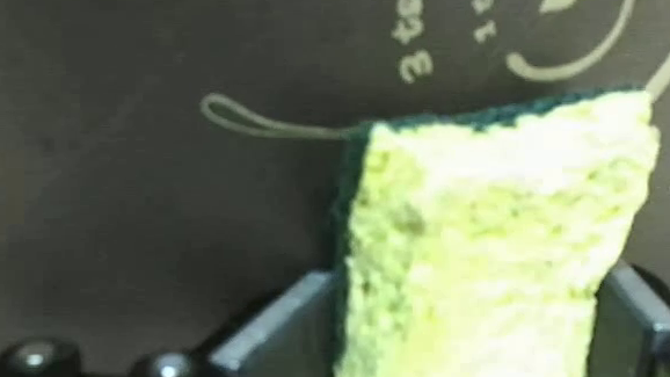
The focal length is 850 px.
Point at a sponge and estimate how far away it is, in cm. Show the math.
Position in the image: (499, 243)
Edge pixels: (342, 272), (596, 292)
Span in the image = sqrt((596 - 342)**2 + (292 - 272)**2) = 255 px
Real span ~ 4.5 cm
Depth = focal length * real span / span in the image = 850 * 4.5 / 255 = 15.0 cm
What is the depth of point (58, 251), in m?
0.14
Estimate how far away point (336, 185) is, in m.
0.15
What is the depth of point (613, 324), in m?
0.14
